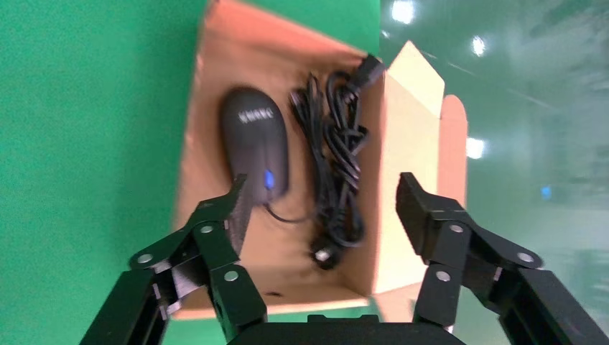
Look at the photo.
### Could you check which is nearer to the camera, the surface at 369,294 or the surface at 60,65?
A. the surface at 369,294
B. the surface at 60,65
B.

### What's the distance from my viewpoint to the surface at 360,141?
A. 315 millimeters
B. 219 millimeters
A.

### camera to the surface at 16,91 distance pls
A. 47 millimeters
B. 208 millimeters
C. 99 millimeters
B.

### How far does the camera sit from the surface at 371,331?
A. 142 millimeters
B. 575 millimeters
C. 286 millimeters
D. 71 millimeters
D.

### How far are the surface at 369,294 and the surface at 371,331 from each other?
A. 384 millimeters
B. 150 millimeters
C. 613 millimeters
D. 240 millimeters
D.

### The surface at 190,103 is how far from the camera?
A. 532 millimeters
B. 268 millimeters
B.

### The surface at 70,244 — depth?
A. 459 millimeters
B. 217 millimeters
B.

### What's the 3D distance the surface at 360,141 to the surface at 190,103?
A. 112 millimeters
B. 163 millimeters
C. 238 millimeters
B.

